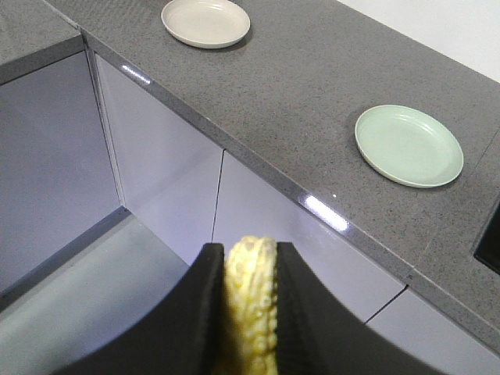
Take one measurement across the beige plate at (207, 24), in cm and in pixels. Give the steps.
Real size ≈ 18.7 cm
Endpoints: (163, 24), (250, 24)
Size in the image = 250 − 163 = 87 px
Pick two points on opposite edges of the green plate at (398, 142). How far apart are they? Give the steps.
Real size ≈ 19.7 cm
Endpoints: (356, 121), (460, 173)
Size in the image = √((460 − 356)² + (173 − 121)²) = 116 px
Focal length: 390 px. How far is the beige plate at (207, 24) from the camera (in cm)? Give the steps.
Distance = focal length × real size ÷ size in the image = 390 × 18.7 ÷ 87 = 83.8 cm
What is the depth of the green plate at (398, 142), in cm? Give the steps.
Distance = focal length × real size ÷ size in the image = 390 × 19.7 ÷ 116 = 66.2 cm
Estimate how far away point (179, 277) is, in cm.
137.3
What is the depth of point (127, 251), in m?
1.408
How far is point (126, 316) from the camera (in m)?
1.274
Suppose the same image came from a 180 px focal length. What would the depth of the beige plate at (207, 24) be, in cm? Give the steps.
Distance = focal length × real size ÷ size in the image = 180 × 18.7 ÷ 87 = 38.7 cm
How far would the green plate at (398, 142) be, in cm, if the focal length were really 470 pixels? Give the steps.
Distance = focal length × real size ÷ size in the image = 470 × 19.7 ÷ 116 = 79.8 cm
